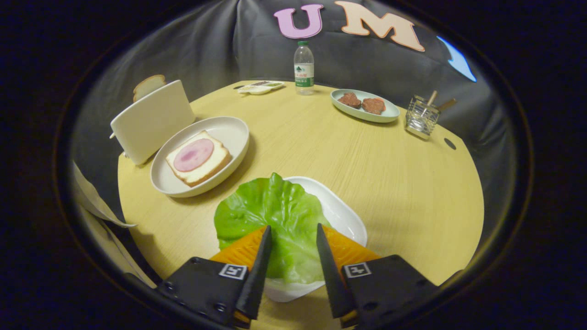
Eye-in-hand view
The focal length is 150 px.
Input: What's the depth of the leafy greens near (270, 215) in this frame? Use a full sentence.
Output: The leafy greens near (270, 215) sit 154 mm from the camera.
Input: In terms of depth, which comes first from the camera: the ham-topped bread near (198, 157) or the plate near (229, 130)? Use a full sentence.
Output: Between the ham-topped bread near (198, 157) and the plate near (229, 130), the one closer to the camera is the ham-topped bread.
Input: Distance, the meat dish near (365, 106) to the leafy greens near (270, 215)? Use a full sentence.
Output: The meat dish near (365, 106) and the leafy greens near (270, 215) sit about 397 mm from each other.
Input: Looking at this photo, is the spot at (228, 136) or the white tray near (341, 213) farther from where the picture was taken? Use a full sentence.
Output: Between the spot at (228, 136) and the white tray near (341, 213), the one lying at greater depth is the spot at (228, 136).
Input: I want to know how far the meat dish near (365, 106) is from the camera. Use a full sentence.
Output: The picture puts the meat dish near (365, 106) at a depth of 353 mm.
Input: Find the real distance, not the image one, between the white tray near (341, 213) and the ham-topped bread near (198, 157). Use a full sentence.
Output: Between the white tray near (341, 213) and the ham-topped bread near (198, 157), the distance is 240 mm.
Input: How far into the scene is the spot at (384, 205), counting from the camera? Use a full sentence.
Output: The spot at (384, 205) appears at a camera distance of 188 mm.
